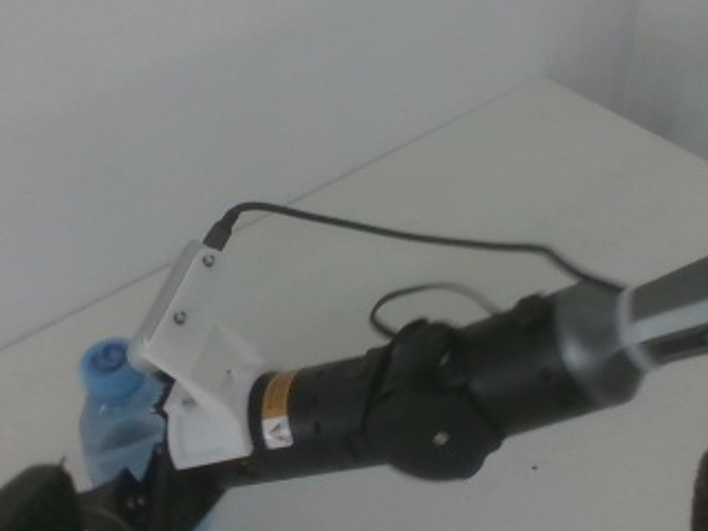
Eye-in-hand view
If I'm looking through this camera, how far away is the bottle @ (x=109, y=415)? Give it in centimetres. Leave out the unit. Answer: 51.1
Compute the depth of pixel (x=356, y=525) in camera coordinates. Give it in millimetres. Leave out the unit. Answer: 638
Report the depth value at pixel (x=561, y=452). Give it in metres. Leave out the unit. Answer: 0.670
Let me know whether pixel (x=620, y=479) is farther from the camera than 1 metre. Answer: No.
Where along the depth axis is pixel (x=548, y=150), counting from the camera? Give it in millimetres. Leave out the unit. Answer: 926
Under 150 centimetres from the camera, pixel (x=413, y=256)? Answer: Yes.
